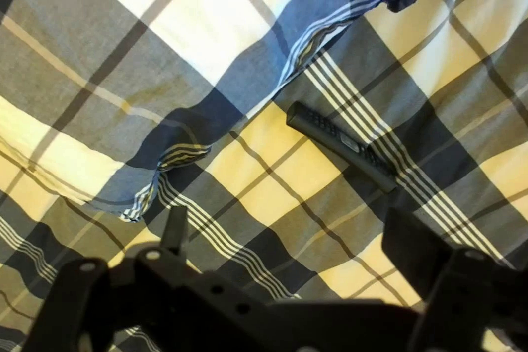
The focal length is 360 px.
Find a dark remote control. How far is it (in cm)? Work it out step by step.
Pixel: (306, 121)
Endpoints: (289, 109), (395, 182)
Span in pixels = √((395 - 289)² + (182 - 109)²) = 129 px
Real span ≈ 18.8 cm
Distance from the camera = focal length · real span / span in pixels = 360 · 18.8 / 129 = 52.5 cm
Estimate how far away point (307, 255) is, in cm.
64.7
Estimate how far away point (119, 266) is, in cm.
11.8
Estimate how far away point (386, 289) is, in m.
0.660
